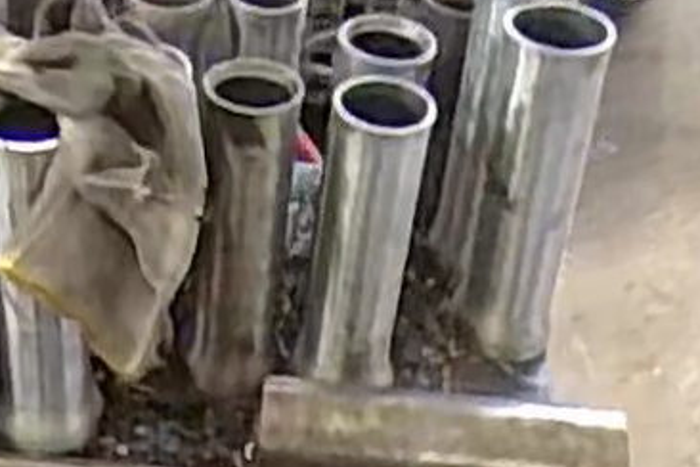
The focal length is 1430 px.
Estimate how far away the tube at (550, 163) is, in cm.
80.4
